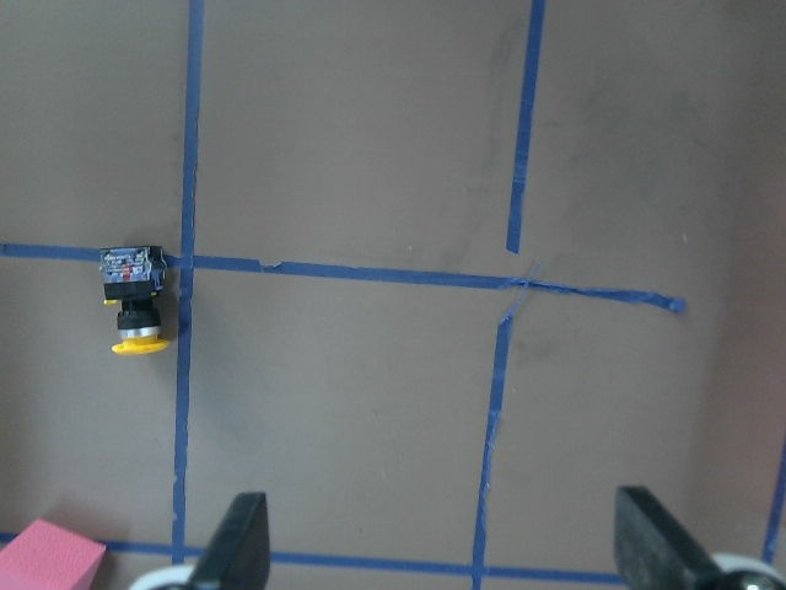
- In the photo, does the pink cube seen at (47, 558) appear to the left of the hand?
- yes
- find the forward offset of the pink cube seen at (47, 558) from the fingertips along the approach axis
Roughly is fine.
- around 245mm
- Homework: given the wrist camera view, must the robot's hand move up or down to point directly at the pink cube seen at (47, 558)?
- down
